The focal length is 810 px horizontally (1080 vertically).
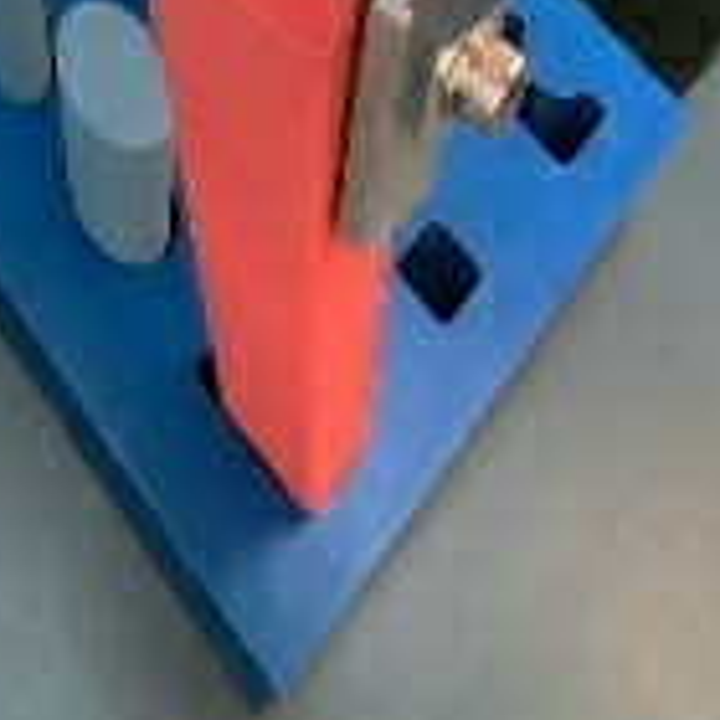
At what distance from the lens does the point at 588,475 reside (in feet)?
1.07

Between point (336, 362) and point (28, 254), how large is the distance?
121 millimetres

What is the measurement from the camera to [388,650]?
0.941 ft

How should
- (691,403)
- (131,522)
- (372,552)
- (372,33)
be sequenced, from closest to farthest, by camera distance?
(372,33), (372,552), (131,522), (691,403)

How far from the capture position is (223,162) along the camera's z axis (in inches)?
5.59

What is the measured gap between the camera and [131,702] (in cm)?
26.0

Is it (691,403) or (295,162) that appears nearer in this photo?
(295,162)

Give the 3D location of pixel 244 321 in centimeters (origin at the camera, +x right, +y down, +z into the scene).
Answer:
(-2.6, -0.6, 17.8)

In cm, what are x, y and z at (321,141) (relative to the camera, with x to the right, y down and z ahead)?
(-0.6, -2.5, 12.1)

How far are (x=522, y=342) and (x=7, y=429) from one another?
0.18 meters

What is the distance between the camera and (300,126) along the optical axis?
4.66 inches

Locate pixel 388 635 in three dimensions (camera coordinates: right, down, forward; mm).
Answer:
(9, 70, 288)

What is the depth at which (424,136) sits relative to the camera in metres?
0.12

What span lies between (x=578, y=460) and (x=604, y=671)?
0.06 meters

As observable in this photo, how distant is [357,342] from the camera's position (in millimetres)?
184

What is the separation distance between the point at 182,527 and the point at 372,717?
8.9cm

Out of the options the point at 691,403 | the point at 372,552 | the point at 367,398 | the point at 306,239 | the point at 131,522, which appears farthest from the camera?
the point at 691,403

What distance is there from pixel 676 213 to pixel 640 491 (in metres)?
0.10

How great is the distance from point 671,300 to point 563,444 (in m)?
0.08

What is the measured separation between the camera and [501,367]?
273 millimetres

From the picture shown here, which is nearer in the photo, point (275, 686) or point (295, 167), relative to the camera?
point (295, 167)

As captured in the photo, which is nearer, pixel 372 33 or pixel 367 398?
pixel 372 33

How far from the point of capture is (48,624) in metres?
0.26
